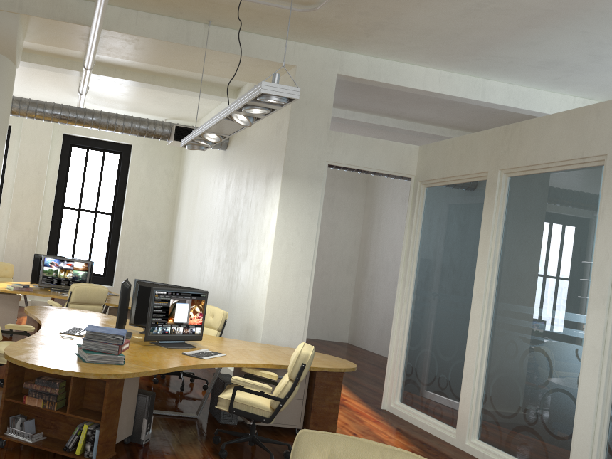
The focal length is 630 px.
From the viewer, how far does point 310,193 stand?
26.6ft

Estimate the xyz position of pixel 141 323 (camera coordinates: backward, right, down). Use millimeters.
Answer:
(-6511, -1721, 1002)

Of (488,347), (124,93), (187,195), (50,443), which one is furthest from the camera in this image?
(187,195)

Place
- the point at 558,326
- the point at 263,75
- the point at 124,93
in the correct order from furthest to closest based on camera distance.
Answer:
1. the point at 124,93
2. the point at 263,75
3. the point at 558,326

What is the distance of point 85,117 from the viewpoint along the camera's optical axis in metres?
9.69

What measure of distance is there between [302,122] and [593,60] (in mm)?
3283

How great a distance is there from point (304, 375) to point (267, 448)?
1008 millimetres

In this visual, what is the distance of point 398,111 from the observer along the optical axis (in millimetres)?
11108

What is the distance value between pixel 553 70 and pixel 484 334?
354 centimetres

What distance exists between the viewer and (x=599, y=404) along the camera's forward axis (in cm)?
576

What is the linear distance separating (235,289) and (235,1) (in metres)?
3.99

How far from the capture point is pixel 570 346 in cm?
618

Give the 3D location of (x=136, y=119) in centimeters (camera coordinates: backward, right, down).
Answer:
(-1003, -273, -180)

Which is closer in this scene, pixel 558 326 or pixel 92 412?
pixel 92 412

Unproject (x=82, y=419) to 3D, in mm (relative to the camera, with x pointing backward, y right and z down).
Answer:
(-4281, -1566, 1364)

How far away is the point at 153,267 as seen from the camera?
14146mm

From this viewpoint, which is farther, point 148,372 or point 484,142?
point 484,142

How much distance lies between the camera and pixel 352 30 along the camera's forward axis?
7.59 meters

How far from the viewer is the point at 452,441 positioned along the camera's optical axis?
726cm

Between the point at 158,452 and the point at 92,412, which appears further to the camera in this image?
the point at 158,452

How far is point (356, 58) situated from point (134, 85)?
3.82 m

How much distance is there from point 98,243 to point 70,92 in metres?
10.5

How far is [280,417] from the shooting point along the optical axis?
6324 mm
